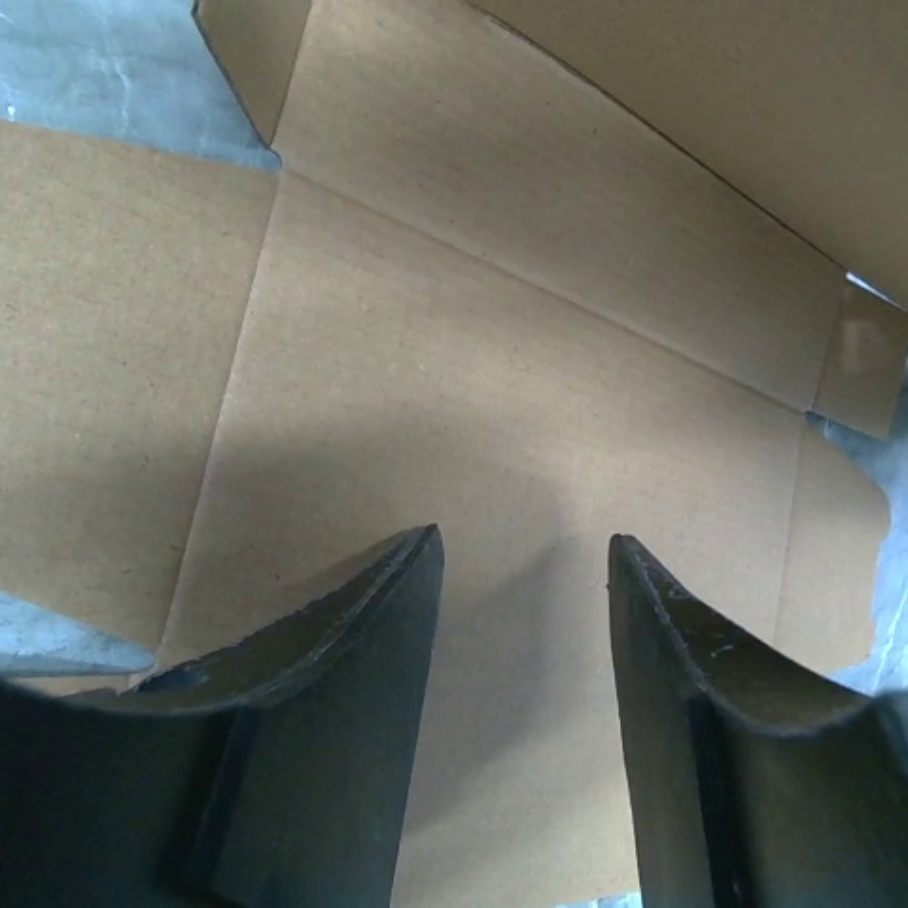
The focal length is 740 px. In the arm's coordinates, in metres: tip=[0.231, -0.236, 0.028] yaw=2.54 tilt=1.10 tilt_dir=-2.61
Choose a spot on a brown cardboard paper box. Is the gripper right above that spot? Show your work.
Brown cardboard paper box: at (500, 320)
Spot straight below the gripper: (477, 543)
Error right in the image: about 0.003 m
Error up in the image: about 0.048 m
Image right, in the arm's axes = (cos(yaw), sin(yaw)) = (cos(2.54), sin(2.54)) = (-0.824, 0.566)
Image up, in the arm's axes = (-sin(yaw), cos(yaw)) = (-0.566, -0.824)
Move = error right * image right + error up * image up = 0.003 * (-0.824, 0.566) + 0.048 * (-0.566, -0.824) = (-0.030, -0.038) m
Target = tip + move = (0.231, -0.236) + (-0.030, -0.038) = (0.201, -0.274) m
Length of the move = sqrt((-0.030)^2 + (-0.038)^2) = 0.048 m
Lined up (within 0.02 m)? 0.048 >= 0.02, so no
